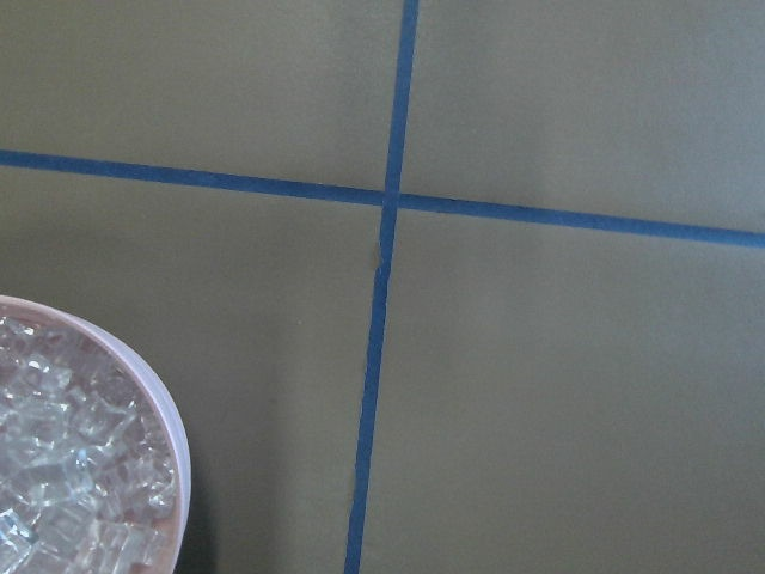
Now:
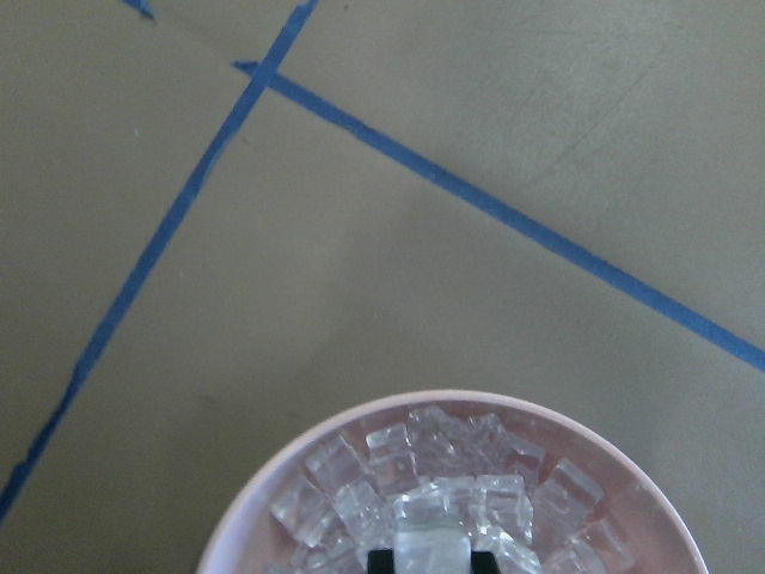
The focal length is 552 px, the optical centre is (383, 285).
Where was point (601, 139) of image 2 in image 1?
[62, 65]
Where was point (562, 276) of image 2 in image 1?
[77, 188]
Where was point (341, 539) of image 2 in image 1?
out of view
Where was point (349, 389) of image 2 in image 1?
out of view
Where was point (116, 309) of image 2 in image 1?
out of view
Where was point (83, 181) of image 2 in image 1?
out of view
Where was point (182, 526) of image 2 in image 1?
out of view
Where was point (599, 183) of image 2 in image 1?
[75, 101]
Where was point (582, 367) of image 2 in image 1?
[123, 252]
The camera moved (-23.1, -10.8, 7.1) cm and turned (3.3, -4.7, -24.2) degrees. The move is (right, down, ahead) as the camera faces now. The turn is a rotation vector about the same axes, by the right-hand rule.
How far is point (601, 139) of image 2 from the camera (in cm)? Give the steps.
Same point in image 1: (62, 65)
Lens distortion: small
Corrected for the turn = (62, 65) rotated by (-3.3, 4.7, 24.2) degrees = (229, 12)
Shift in x = 229 - 601 = -372 px
Pixels from centre = 229 - 383 = -154 px
Depth = (focal length * move right - pixels from centre * move ahead) / shift = (552 * (-23.1) - (-154) * 7.1) / (-372) = (-12751.2 - (-1093.4)) / (-372) = -11657.8 / (-372) = 31.3 cm
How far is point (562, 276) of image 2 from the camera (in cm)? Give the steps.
Same point in image 1: (77, 188)
Lens distortion: small
Corrected for the turn = (77, 188) rotated by (-3.3, 4.7, 24.2) degrees = (192, 121)
Shift in x = 192 - 562 = -370 px
Pixels from centre = 192 - 383 = -191 px
Depth = (focal length * move right - pixels from centre * move ahead) / shift = (552 * (-23.1) - (-191) * 7.1) / (-370) = (-12751.2 - (-1356.1)) / (-370) = -11395.1 / (-370) = 30.8 cm
